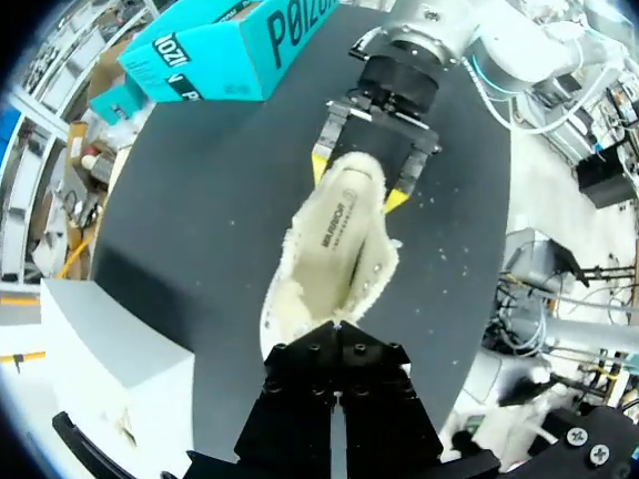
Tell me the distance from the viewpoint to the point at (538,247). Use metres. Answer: approx. 0.653 metres
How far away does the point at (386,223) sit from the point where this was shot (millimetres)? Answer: approx. 279 millimetres
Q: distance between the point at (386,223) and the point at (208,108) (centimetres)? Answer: approx. 34.7 centimetres
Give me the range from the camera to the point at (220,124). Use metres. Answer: approx. 0.315 metres
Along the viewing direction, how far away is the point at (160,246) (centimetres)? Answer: approx. 29.3 centimetres
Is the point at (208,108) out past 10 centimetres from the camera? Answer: yes
